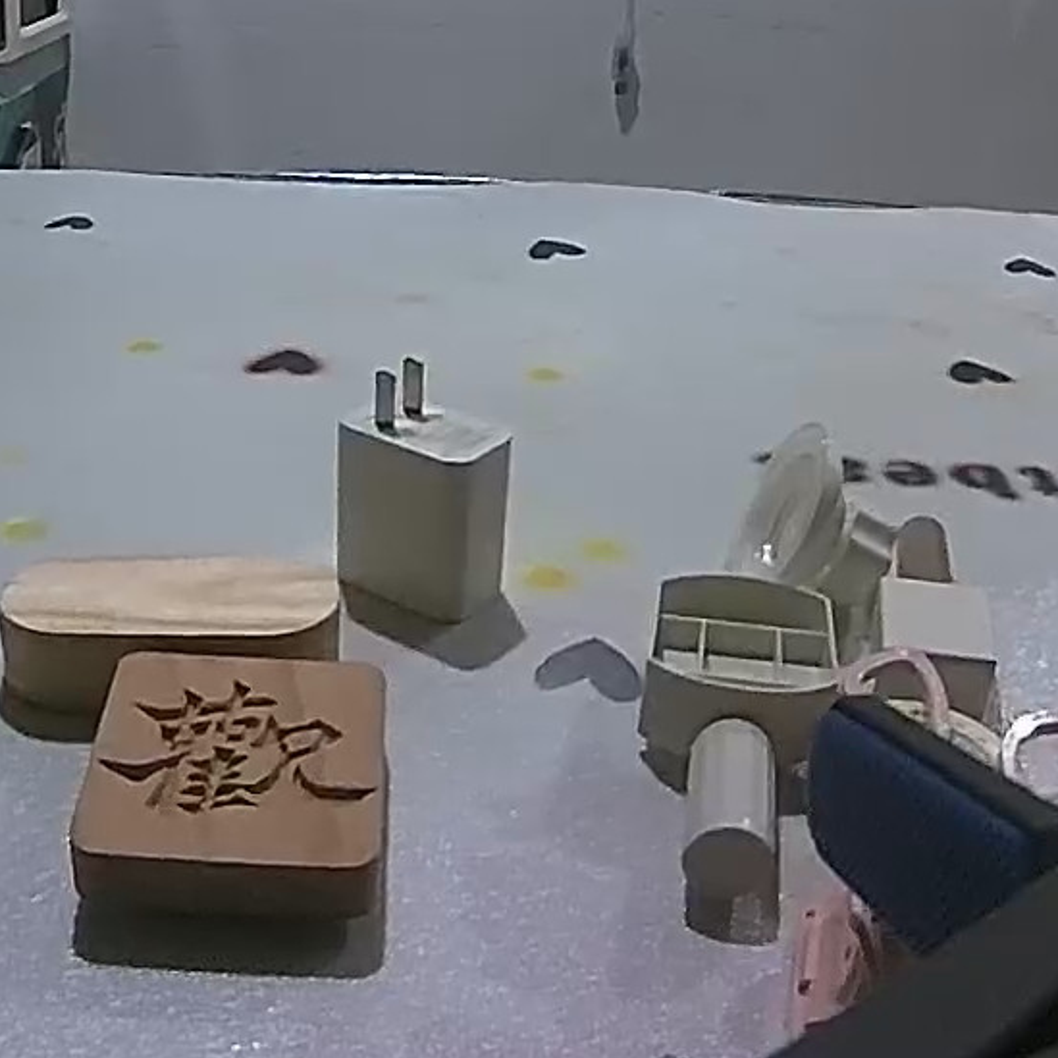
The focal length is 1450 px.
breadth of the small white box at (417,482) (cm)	4.7
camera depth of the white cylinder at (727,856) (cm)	28.1
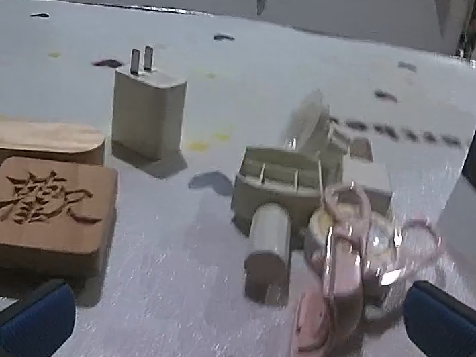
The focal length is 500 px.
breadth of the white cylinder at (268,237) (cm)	1.9
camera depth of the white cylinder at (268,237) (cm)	23.0
